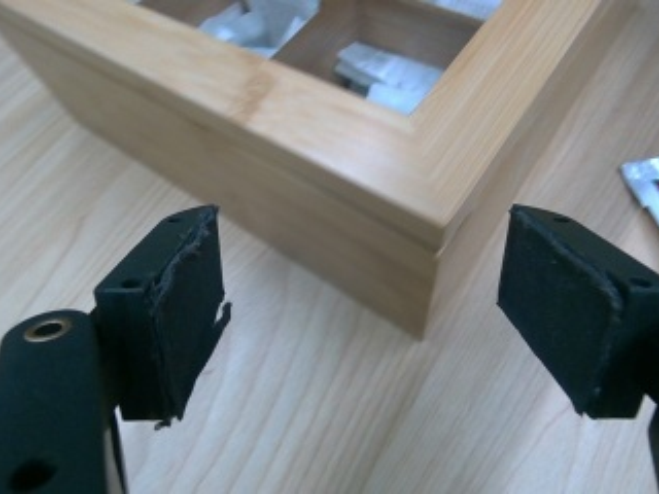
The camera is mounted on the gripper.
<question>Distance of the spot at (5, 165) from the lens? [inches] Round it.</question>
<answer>The depth is 10in.</answer>
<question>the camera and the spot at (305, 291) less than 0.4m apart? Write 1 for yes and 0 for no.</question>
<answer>1</answer>
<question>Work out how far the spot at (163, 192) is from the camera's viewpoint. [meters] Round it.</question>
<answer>The depth is 0.23m.</answer>
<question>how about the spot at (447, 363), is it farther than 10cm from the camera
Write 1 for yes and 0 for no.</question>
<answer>1</answer>
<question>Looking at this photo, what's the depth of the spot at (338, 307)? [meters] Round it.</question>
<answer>Somewhere near 0.19m.</answer>
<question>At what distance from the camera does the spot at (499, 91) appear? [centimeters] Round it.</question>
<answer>I'd estimate 12cm.</answer>
